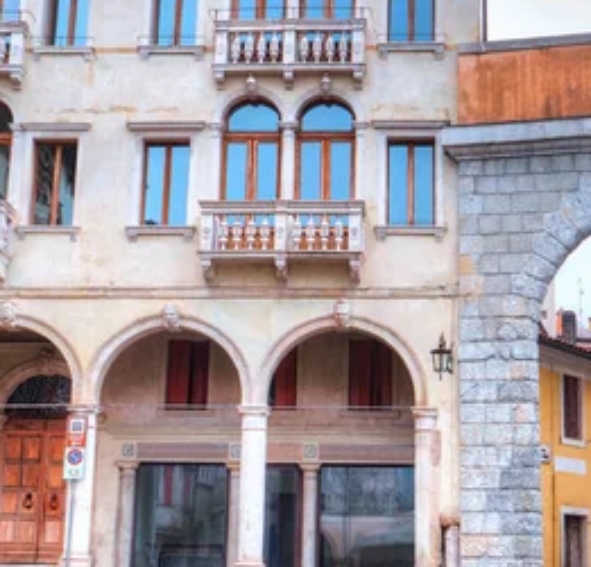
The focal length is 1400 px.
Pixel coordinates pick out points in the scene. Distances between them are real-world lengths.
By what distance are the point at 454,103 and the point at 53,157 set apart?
7.86m

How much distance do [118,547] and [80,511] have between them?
213 centimetres

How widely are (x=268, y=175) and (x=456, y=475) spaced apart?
663cm

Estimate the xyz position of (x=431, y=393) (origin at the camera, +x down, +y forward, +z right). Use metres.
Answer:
(1.97, 25.23, 2.44)

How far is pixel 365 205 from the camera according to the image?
2568 cm

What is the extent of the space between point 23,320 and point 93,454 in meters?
2.83

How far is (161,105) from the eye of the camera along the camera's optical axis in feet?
88.4

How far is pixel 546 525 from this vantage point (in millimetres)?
28514

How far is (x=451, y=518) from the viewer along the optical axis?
2456cm

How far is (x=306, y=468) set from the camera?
27653mm

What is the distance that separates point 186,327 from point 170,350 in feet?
6.65

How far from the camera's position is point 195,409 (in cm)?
2789

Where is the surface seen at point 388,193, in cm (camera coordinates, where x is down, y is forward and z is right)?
(-168, 2619, 174)

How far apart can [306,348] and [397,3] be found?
23.1 feet

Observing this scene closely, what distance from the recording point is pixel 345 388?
27743 mm

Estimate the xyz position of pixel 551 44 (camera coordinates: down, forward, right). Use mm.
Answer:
(-4469, 25791, 4791)

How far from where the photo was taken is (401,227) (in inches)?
1016

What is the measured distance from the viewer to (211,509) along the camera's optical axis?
27946mm
